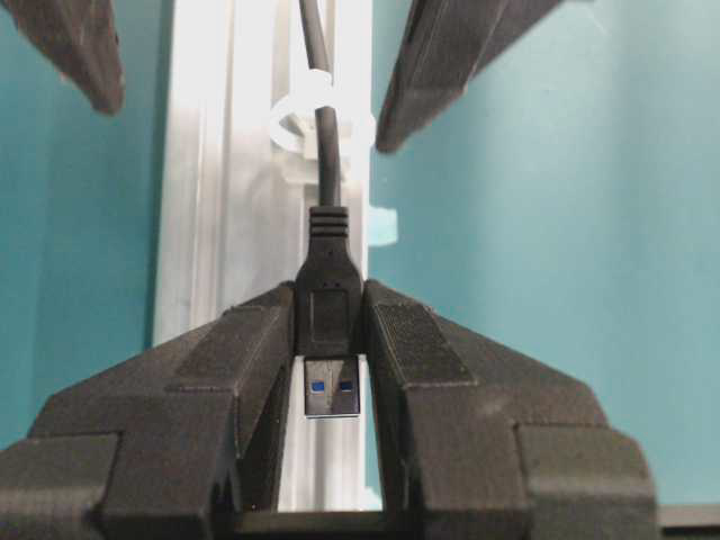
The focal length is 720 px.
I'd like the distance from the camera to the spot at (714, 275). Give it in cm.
Depth: 23.3 cm.
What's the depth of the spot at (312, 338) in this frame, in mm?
Roughly 156 mm.
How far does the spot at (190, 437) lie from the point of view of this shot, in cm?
I'd estimate 7.8 cm.
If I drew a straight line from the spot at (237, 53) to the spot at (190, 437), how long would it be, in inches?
approx 6.6 in
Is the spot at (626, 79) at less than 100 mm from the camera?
no
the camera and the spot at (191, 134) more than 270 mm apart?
no
